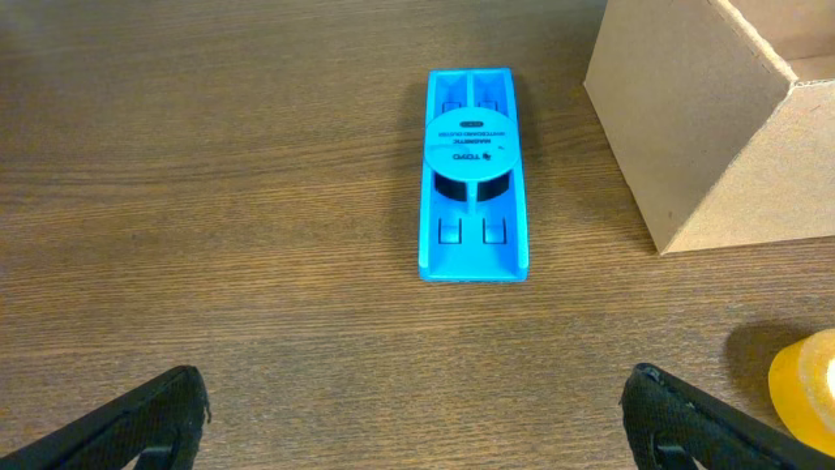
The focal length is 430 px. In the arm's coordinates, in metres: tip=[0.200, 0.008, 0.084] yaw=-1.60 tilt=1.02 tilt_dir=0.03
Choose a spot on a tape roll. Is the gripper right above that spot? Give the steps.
Tape roll: at (801, 374)
Spot straight below the gripper: (438, 439)
Gap right in the image ≈ 0.141 m
Gap up in the image ≈ 0.020 m
Image right, in the arm's axes = (cos(yaw), sin(yaw)) = (cos(-1.60), sin(-1.60)) = (-0.029, -1.000)
Image up, in the arm's axes = (-sin(yaw), cos(yaw)) = (1.000, -0.029)
Move = gap right × image right + gap up × image up = 0.141 × (-0.029, -1.000) + 0.020 × (1.000, -0.029) = (0.016, -0.142) m
Goal = tip + move = (0.200, 0.008) + (0.016, -0.142) = (0.216, -0.134) m
Length of the move = √(0.016² + (-0.142)²) = 0.143 m
Lined up (within 0.02 m)? 0.143 ≥ 0.02, so no
